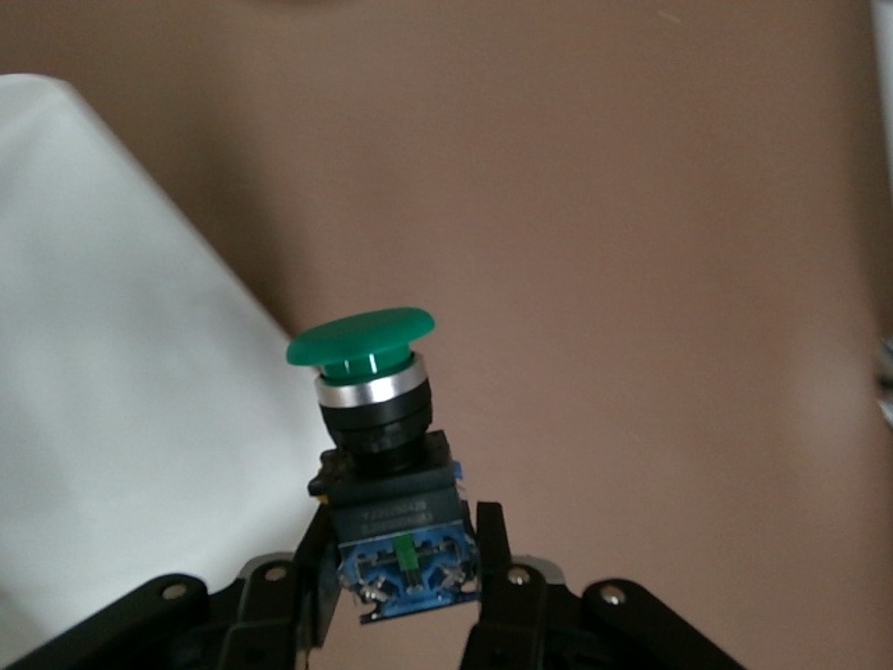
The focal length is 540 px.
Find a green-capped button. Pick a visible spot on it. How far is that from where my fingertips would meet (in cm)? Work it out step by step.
Where the fingertips would meet: pixel (414, 533), depth ≈ 16.4 cm
Green-capped button: pixel (360, 348), depth ≈ 13.1 cm
Forward = object depth - fingertip depth = 13.1 - 16.4 = -3.3 cm
Right of the fingertips ≈ -1.1 cm
Down from the fingertips ≈ -5.7 cm
Straight-line distance = sqrt(forward^2 + right^2 + down^2) = sqrt((-3.3)^2 + (-1.1)^2 + (-5.7)^2) = 6.7 cm
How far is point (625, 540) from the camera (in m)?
0.42
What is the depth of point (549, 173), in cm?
39.3
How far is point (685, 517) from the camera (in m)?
0.43
